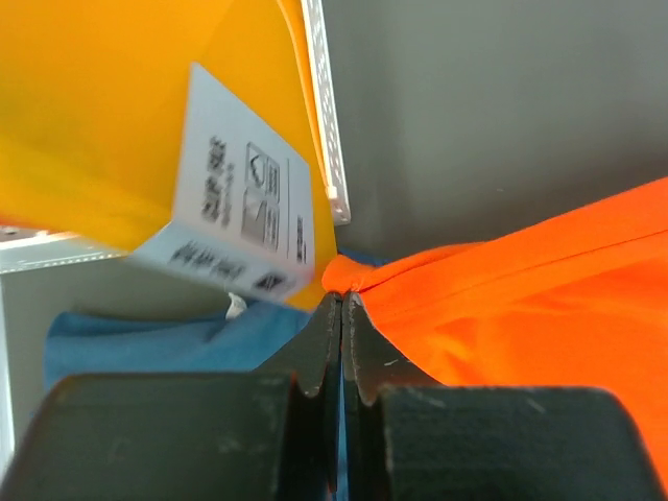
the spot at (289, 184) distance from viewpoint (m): 0.159
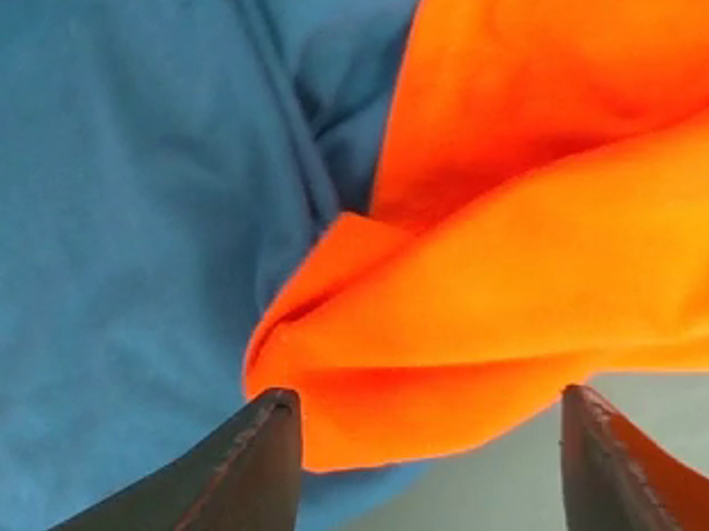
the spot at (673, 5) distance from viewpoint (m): 0.228
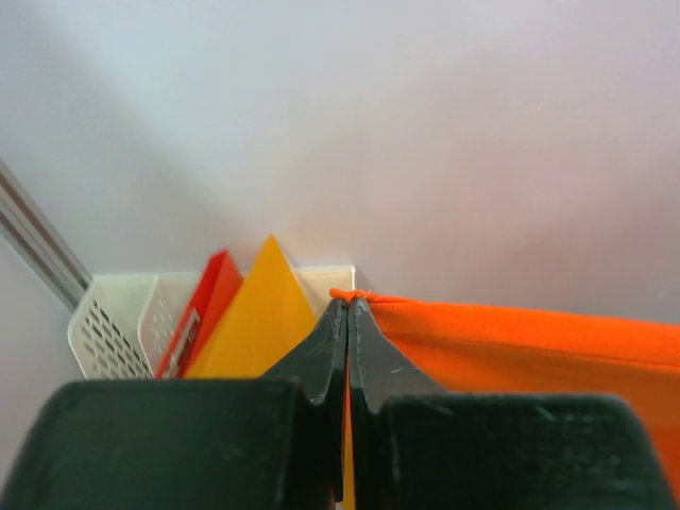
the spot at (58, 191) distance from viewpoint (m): 0.415
